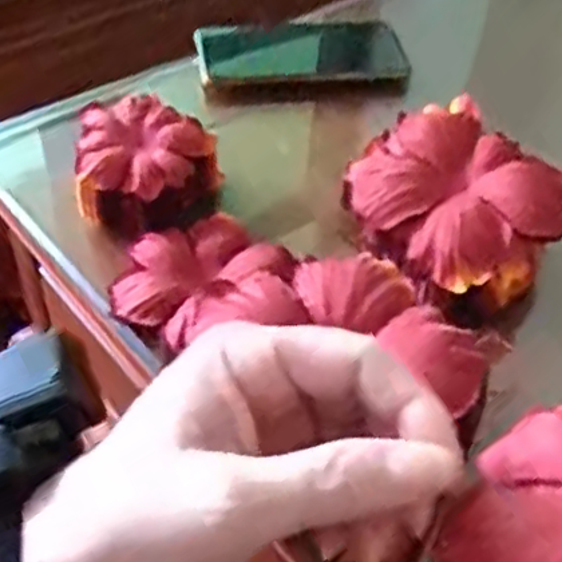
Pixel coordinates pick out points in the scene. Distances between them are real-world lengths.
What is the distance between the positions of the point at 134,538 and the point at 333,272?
208 millimetres

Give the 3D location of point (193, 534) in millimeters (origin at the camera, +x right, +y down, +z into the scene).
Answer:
(-23, 66, 211)

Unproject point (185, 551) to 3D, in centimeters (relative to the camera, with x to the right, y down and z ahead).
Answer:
(-2.5, 7.1, 21.4)

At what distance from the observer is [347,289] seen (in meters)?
0.388

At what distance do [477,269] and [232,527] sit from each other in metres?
0.263

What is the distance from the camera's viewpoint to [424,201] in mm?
460

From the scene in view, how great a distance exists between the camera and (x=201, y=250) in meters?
0.480

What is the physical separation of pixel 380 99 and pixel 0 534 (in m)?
0.492

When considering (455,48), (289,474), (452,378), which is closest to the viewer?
(289,474)

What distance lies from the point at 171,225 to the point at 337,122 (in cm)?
21.1

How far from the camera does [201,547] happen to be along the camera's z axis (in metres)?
0.213

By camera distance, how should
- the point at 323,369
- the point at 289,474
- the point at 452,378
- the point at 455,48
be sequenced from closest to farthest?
1. the point at 289,474
2. the point at 323,369
3. the point at 452,378
4. the point at 455,48

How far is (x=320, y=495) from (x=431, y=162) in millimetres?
296

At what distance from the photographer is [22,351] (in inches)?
9.91

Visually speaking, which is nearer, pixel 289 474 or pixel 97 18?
pixel 289 474

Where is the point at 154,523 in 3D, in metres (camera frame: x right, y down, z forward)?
(-0.033, 0.063, 0.211)

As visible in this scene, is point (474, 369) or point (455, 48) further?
point (455, 48)

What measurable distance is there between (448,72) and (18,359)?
0.728 m

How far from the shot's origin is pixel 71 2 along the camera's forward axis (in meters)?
0.971

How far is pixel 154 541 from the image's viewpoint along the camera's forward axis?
21.2 centimetres

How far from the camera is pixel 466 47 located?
874mm

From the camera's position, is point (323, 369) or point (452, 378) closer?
point (323, 369)

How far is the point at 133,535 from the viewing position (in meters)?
0.213
